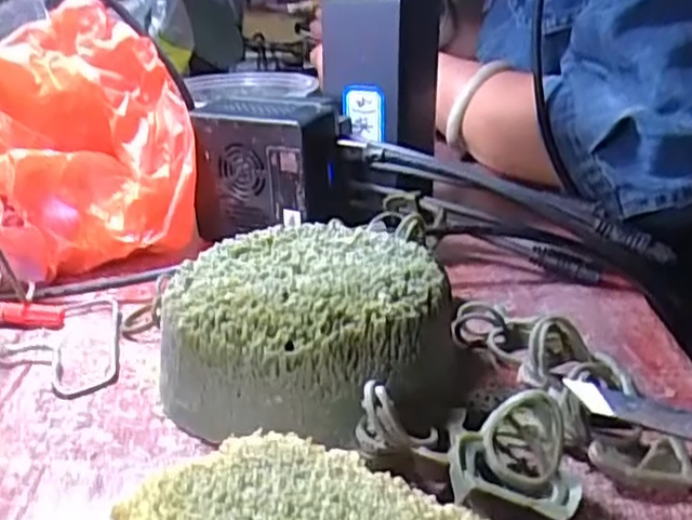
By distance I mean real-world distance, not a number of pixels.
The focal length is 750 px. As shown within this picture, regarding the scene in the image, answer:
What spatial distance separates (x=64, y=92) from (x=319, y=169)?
148mm

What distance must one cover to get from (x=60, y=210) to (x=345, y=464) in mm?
270

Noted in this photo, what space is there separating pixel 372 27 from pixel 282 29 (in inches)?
21.43

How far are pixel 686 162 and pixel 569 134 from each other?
2.61 inches

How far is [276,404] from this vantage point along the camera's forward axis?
0.237 meters

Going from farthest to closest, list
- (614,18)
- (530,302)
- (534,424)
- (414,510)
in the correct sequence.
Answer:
(614,18) > (530,302) > (534,424) > (414,510)

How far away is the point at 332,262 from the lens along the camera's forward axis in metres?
0.278

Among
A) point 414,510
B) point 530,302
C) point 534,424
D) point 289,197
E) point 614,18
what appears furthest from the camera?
point 614,18

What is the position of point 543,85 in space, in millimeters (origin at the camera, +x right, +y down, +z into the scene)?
(124, -110, 490)

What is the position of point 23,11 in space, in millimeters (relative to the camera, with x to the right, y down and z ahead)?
(-282, -217, 651)

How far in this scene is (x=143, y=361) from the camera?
300 mm

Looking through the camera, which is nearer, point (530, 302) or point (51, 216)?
point (530, 302)

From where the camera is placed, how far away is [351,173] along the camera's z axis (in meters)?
0.399

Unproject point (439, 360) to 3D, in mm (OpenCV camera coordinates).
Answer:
(32, 35, 258)

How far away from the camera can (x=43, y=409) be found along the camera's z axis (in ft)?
0.893

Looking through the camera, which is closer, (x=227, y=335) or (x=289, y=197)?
(x=227, y=335)

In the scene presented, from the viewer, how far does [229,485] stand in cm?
16.6

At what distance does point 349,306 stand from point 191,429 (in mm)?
70

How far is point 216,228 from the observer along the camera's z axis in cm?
41.2

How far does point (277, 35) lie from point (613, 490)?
2.913 ft

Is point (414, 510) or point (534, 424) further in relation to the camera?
point (534, 424)

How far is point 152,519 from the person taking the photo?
0.158 meters

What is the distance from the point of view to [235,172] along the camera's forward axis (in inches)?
15.66
